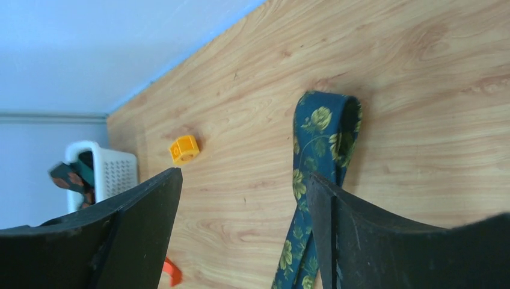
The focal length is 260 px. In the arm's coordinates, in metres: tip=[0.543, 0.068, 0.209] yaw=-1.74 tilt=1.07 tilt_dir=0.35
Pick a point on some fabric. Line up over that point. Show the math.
Fabric: pixel (328, 111)
Going straight down, the gripper lands at: (363, 157)
Offset right in the image ~ -0.015 m
Offset up in the image ~ 0.048 m
Image right, in the arm's axes = (cos(yaw), sin(yaw)) = (cos(-1.74), sin(-1.74)) = (-0.168, -0.986)
Image up, in the arm's axes = (-sin(yaw), cos(yaw)) = (0.986, -0.168)
Move = offset right * image right + offset up * image up = -0.015 * (-0.168, -0.986) + 0.048 * (0.986, -0.168) = (0.050, 0.007) m
Target = tip + move = (0.543, 0.068) + (0.050, 0.007) = (0.593, 0.075) m
Length of the move = sqrt(0.050**2 + 0.007**2) = 0.050 m
Already lined up (within 0.02 m)? 0.050 >= 0.02, so no
